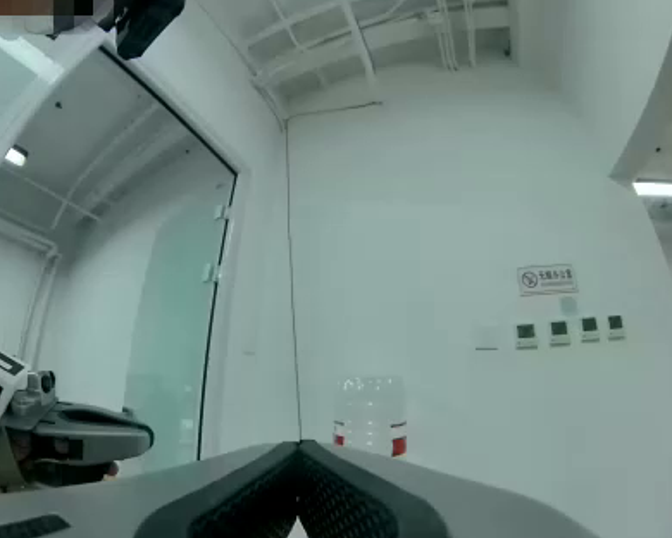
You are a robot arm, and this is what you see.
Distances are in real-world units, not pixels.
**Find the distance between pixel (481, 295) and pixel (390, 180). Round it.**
72 centimeters

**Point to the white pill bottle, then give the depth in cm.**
I can't see the white pill bottle here.

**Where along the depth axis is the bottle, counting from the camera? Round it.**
70 centimeters

